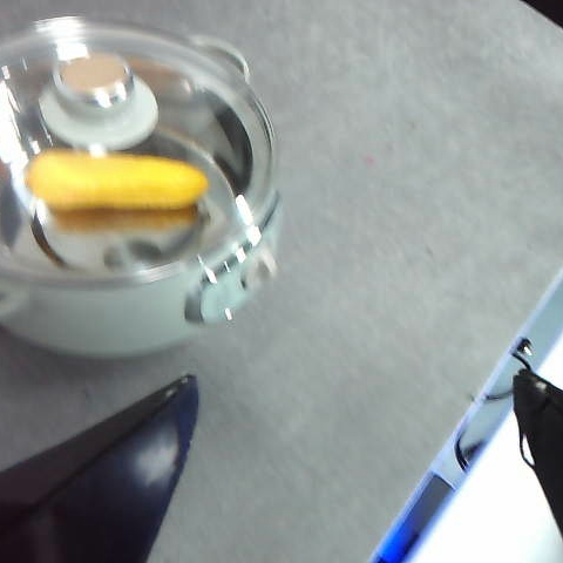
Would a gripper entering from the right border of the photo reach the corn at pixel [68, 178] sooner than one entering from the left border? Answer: No.
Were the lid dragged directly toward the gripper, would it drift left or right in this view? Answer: Right.
